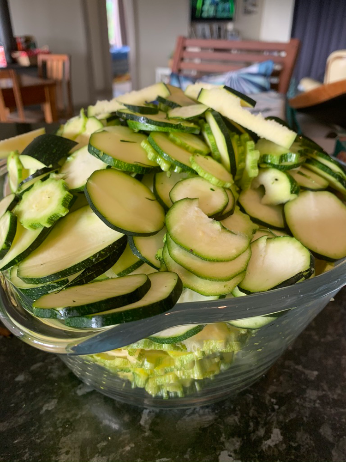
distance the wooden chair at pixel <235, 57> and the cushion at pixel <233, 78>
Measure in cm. 33.4 centimeters
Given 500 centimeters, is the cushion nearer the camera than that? Yes
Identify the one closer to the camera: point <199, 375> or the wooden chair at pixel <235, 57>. Point <199, 375>
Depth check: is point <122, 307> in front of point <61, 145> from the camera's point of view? Yes
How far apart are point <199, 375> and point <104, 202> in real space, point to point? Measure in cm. 30.2 centimeters
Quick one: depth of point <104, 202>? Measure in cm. 75.9 centimeters
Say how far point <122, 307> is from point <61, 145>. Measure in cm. 37.0 centimeters
